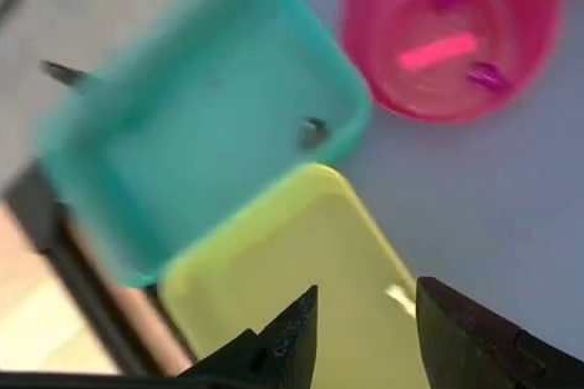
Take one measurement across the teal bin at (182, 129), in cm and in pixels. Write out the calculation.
Actual size ~ 19.4 cm
Opposite edges: (67, 205), (329, 35)
Apparent size = sqrt((329 - 67)**2 + (205 - 35)**2) = 312 px
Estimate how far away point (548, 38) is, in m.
0.219
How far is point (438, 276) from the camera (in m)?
0.268
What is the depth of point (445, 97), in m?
0.264
